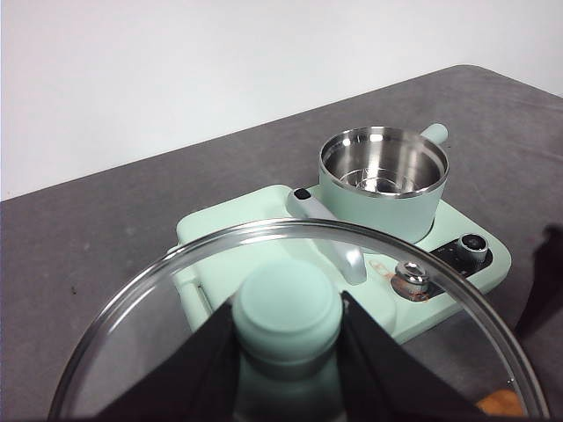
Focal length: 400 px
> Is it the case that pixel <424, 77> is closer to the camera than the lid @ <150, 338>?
no
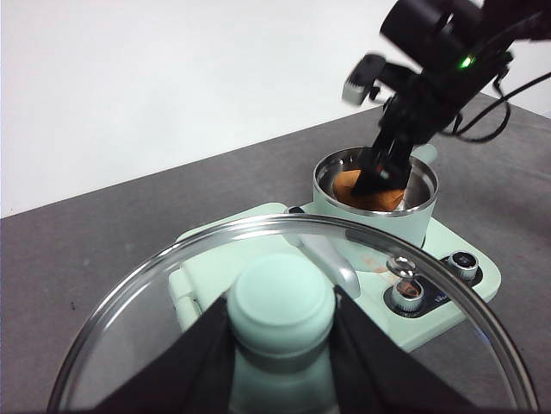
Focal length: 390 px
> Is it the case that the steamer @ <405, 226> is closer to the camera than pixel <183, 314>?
no
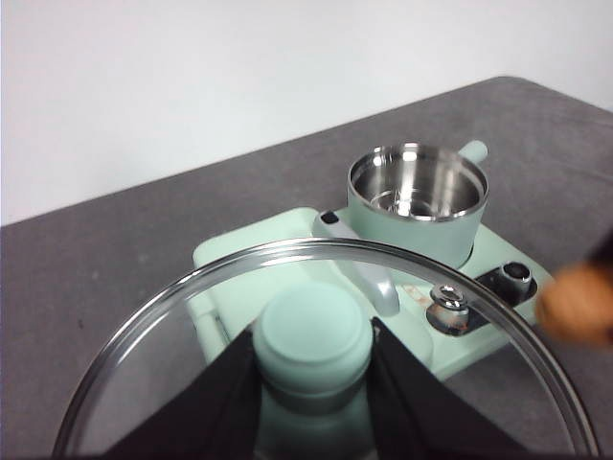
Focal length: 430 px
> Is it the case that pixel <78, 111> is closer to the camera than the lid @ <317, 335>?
no
